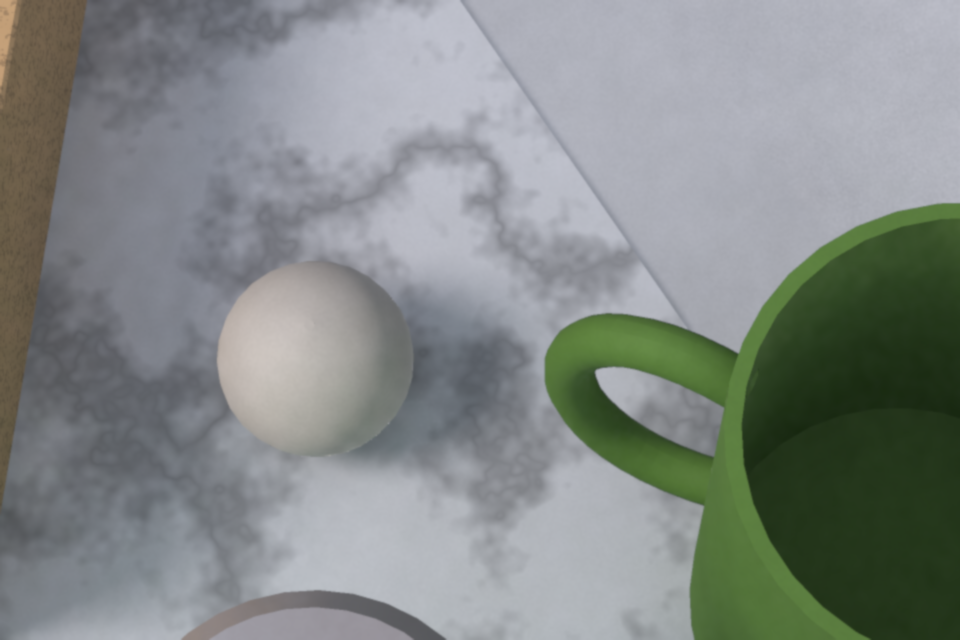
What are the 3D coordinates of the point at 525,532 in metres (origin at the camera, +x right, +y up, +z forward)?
(0.009, -0.044, 0.616)

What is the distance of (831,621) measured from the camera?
19.57 inches

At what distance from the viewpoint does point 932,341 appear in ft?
1.91

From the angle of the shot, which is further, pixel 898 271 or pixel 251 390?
pixel 251 390

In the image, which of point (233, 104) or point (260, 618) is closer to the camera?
point (260, 618)

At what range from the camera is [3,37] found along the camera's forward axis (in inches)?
23.12

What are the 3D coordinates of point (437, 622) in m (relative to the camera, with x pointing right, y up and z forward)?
(-0.009, -0.062, 0.610)

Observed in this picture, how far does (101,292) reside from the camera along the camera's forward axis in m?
0.64

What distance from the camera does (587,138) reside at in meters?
0.65

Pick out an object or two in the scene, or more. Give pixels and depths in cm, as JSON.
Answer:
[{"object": "mug", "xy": [810, 439], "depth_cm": 61.9}]

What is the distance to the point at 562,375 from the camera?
556mm

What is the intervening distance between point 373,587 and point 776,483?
0.09 meters

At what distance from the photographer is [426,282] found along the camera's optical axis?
636mm

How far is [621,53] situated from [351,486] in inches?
4.56

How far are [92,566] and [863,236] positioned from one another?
0.614 feet

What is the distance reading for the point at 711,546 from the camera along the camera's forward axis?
54.9 centimetres

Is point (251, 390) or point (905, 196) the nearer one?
point (251, 390)

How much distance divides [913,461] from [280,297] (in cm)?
13.6
